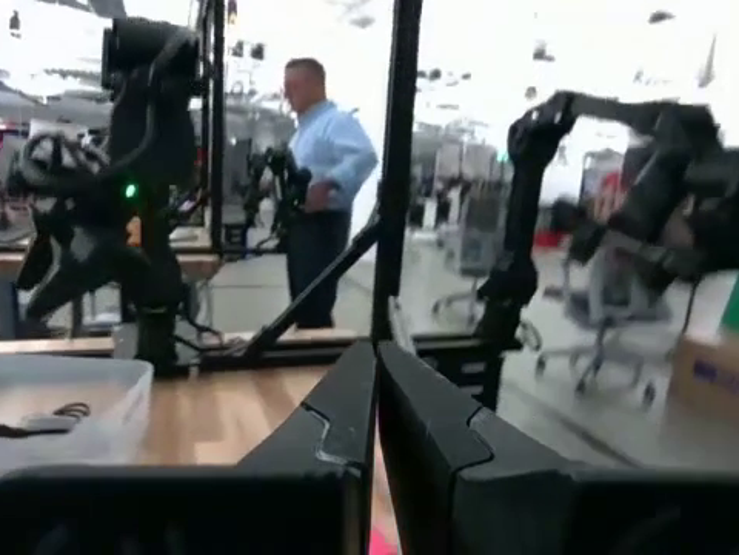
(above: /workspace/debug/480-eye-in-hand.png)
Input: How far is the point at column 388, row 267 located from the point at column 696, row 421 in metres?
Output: They're about 2.568 meters apart.
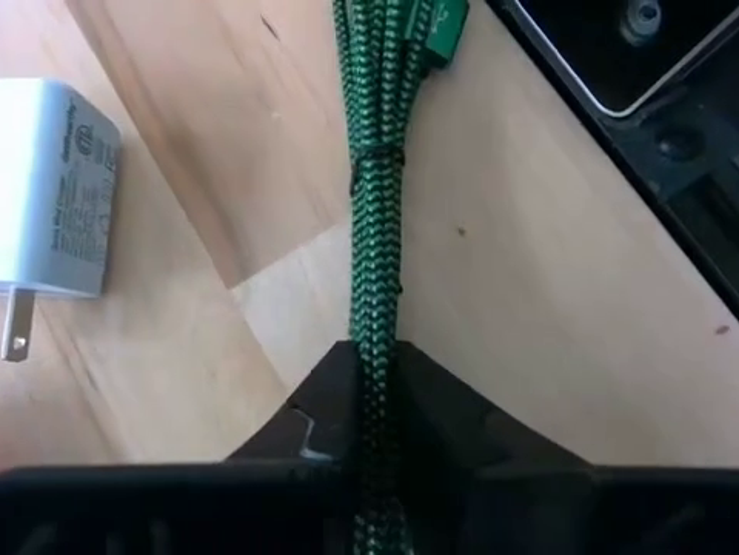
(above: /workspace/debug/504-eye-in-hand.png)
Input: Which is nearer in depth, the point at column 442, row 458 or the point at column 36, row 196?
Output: The point at column 442, row 458, I think.
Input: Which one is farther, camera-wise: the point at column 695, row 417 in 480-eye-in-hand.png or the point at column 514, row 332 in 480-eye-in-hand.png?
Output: That would be the point at column 695, row 417 in 480-eye-in-hand.png.
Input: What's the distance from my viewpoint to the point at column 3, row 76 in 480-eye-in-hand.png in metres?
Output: Approximately 3.772 meters.
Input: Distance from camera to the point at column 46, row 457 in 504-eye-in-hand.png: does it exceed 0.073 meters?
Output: Yes.
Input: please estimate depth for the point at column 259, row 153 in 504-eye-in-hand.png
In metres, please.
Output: Maybe 0.122 meters.
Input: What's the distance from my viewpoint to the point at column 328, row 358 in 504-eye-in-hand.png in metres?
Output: It's 0.093 meters away.
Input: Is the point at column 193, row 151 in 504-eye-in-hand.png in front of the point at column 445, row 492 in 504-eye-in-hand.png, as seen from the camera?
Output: No.
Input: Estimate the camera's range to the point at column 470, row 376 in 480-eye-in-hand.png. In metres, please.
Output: That's 0.904 meters.
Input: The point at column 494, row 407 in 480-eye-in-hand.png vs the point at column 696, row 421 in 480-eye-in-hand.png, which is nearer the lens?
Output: Should be the point at column 494, row 407 in 480-eye-in-hand.png.
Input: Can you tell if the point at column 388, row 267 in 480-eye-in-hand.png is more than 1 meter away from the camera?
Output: No.
